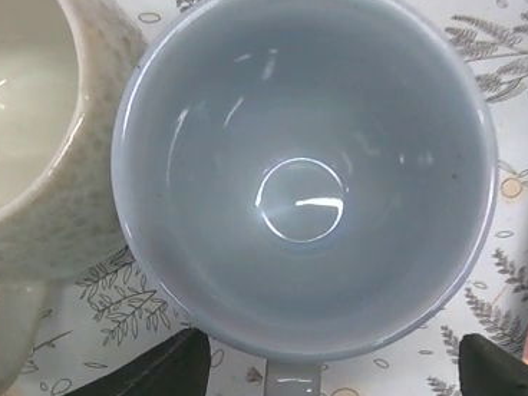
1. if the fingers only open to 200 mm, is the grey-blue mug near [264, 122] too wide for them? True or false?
false
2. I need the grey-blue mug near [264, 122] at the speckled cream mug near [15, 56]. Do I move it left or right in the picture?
left
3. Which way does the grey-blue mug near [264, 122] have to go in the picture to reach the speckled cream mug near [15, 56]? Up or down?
up
